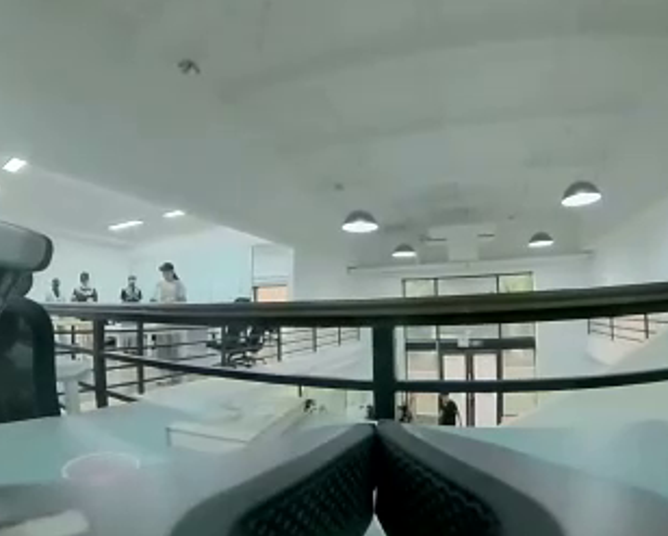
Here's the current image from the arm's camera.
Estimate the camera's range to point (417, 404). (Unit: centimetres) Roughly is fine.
It's 740 cm away.

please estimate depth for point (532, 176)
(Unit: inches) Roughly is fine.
Close to 202 in.

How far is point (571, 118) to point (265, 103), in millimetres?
Around 4138 mm, point to point.

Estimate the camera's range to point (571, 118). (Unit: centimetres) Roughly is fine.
Point (571, 118) sits about 356 cm away.

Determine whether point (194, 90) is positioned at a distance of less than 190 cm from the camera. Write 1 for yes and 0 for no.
0

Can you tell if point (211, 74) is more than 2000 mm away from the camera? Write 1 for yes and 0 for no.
1

